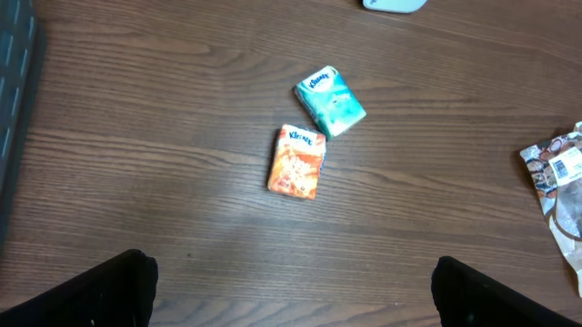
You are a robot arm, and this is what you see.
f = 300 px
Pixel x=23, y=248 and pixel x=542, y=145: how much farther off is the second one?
4.7 inches

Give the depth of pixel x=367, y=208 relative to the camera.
14.2 inches

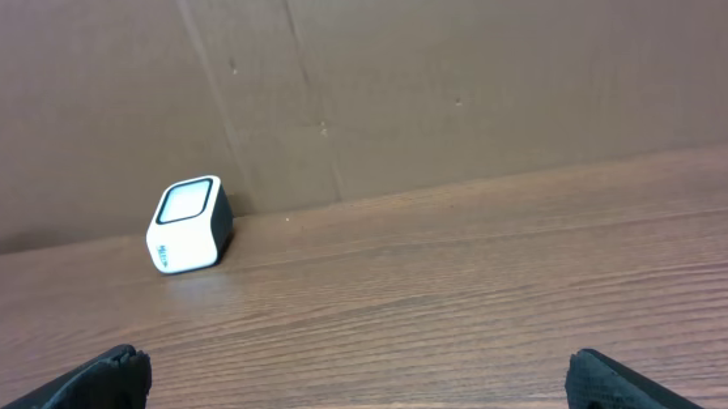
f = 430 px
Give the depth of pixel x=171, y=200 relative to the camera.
23.3 inches

